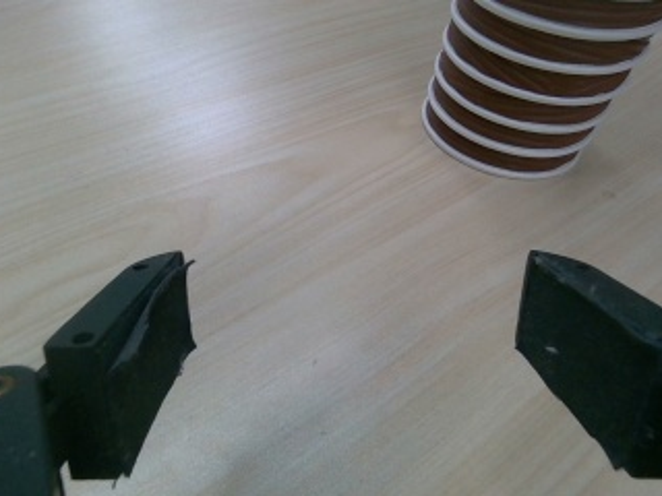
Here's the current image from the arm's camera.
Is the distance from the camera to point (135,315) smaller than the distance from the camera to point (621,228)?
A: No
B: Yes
B
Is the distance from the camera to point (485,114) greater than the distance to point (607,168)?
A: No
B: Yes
A
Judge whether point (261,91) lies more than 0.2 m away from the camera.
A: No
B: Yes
B
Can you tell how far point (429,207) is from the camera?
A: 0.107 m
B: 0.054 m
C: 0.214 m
C
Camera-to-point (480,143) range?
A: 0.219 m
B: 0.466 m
A
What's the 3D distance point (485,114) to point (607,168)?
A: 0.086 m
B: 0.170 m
A
